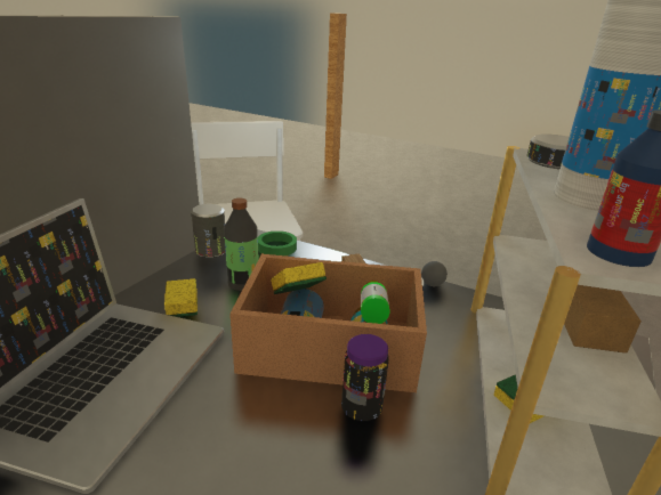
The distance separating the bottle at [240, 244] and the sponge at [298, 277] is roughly 23 centimeters.
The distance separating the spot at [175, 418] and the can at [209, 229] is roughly 50 centimeters.
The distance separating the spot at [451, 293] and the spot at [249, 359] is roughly 48 centimeters.
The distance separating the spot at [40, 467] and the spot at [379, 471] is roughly 43 centimeters.
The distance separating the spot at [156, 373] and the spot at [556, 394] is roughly 58 centimeters.
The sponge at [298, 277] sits 77 centimeters from the camera.
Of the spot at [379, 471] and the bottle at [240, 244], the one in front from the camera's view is the spot at [379, 471].
